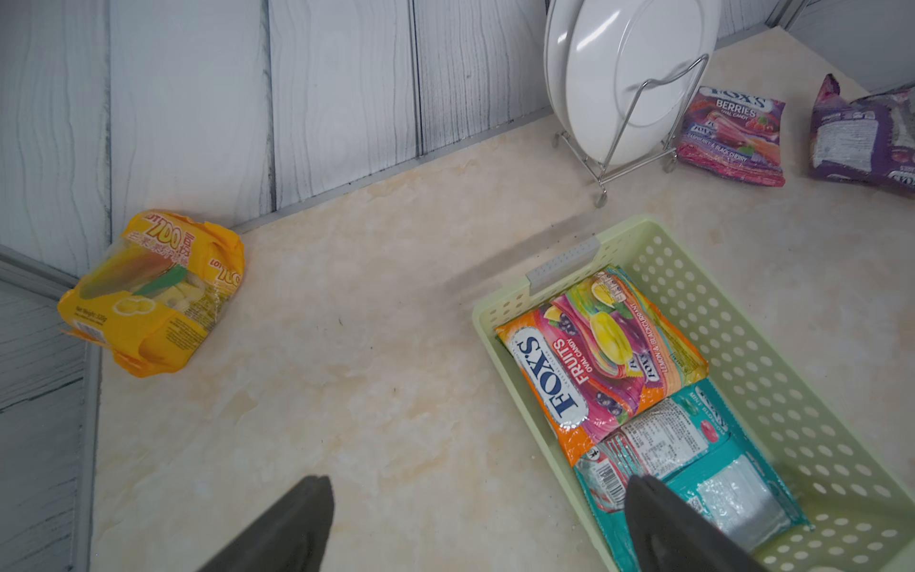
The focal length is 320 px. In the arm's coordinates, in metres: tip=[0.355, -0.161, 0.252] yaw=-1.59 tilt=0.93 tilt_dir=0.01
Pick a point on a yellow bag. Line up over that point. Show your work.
Yellow bag: at (144, 306)
Going straight down, the gripper lands at: (480, 475)
Error right in the picture ≈ -0.357 m
Error up in the picture ≈ 0.153 m
Picture right, in the arm's axes = (cos(yaw), sin(yaw)) = (cos(-1.59), sin(-1.59)) = (-0.019, -1.000)
Picture up, in the arm's axes = (-sin(yaw), cos(yaw)) = (1.000, -0.019)
Move = error right · picture right + error up · picture up = -0.357 · (-0.019, -1.000) + 0.153 · (1.000, -0.019) = (0.160, 0.354) m
New position = tip + move = (0.355, -0.161) + (0.160, 0.354) = (0.515, 0.193) m
Distance to move = √(0.160² + 0.354²) = 0.388 m
Lined up before the move (within 0.02 m)? 0.388 ≥ 0.02, so no
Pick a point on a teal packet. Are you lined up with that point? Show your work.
Teal packet: at (687, 444)
Going straight down, the gripper lands at: (480, 475)
Error right in the picture ≈ 0.184 m
Error up in the picture ≈ 0.024 m
Picture right, in the arm's axes = (cos(yaw), sin(yaw)) = (cos(-1.59), sin(-1.59)) = (-0.019, -1.000)
Picture up, in the arm's axes = (-sin(yaw), cos(yaw)) = (1.000, -0.019)
Move = error right · picture right + error up · picture up = 0.184 · (-0.019, -1.000) + 0.024 · (1.000, -0.019) = (0.021, -0.184) m
New position = tip + move = (0.355, -0.161) + (0.021, -0.184) = (0.376, -0.345) m
Distance to move = √(0.021² + (-0.184)²) = 0.185 m
Lined up (within 0.02 m)? 0.185 ≥ 0.02, so no
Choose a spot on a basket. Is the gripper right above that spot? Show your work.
Basket: at (815, 469)
Going straight down, the gripper lands at: (480, 475)
Error right in the picture ≈ 0.270 m
Error up in the picture ≈ 0.003 m
Picture right, in the arm's axes = (cos(yaw), sin(yaw)) = (cos(-1.59), sin(-1.59)) = (-0.019, -1.000)
Picture up, in the arm's axes = (-sin(yaw), cos(yaw)) = (1.000, -0.019)
Move = error right · picture right + error up · picture up = 0.270 · (-0.019, -1.000) + 0.003 · (1.000, -0.019) = (-0.002, -0.270) m
New position = tip + move = (0.355, -0.161) + (-0.002, -0.270) = (0.353, -0.431) m
Distance to move = √((-0.002)² + (-0.270)²) = 0.270 m
Lined up (within 0.02 m)? 0.270 ≥ 0.02, so no
